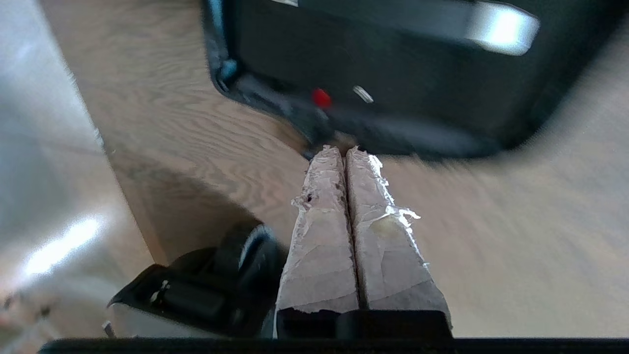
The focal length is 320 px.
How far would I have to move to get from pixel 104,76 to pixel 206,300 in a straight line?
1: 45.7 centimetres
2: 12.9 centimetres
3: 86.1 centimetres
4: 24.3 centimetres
1
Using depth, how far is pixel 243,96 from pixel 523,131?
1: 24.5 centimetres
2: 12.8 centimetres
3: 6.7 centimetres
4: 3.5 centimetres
1
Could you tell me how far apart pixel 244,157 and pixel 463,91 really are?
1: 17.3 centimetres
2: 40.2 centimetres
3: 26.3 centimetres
2
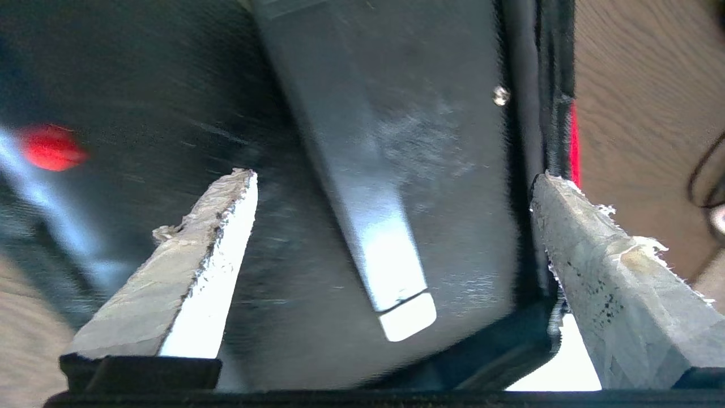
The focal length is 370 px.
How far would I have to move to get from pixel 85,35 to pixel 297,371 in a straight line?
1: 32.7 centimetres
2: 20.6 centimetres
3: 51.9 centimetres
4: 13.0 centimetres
1
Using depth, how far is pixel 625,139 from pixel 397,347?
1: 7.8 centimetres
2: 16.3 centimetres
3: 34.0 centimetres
3
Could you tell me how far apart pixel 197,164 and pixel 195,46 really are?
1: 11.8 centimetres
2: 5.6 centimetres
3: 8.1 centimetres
3
